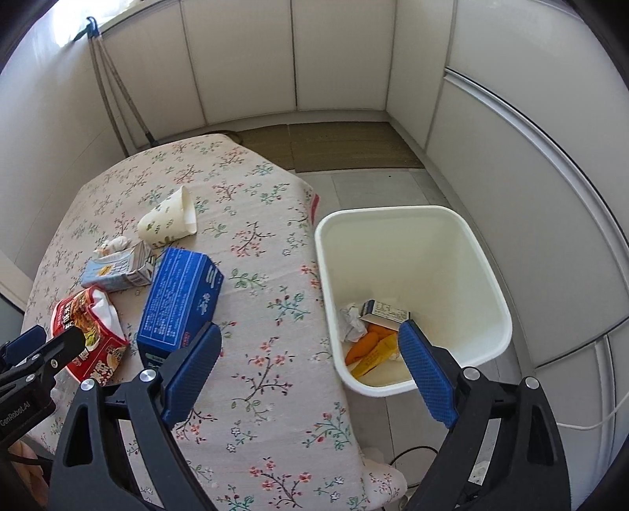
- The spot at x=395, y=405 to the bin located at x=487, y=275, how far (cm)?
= 30.9
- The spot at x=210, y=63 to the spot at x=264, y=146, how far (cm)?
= 43.8
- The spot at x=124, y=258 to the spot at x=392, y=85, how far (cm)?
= 107.6
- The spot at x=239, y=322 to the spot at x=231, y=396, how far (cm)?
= 7.7
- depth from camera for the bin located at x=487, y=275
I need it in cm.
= 25.1
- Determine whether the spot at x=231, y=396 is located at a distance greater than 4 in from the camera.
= yes
